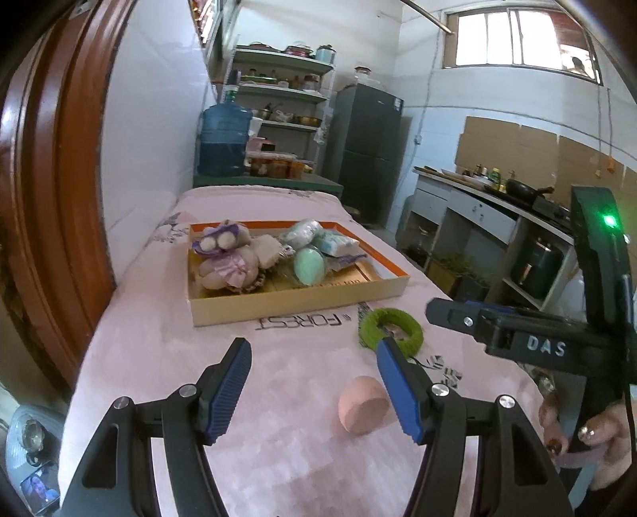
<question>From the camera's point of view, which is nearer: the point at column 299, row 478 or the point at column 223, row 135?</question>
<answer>point at column 299, row 478</answer>
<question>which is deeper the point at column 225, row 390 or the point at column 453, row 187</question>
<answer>point at column 453, row 187</answer>
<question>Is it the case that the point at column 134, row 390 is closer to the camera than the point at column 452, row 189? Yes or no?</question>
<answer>Yes.</answer>
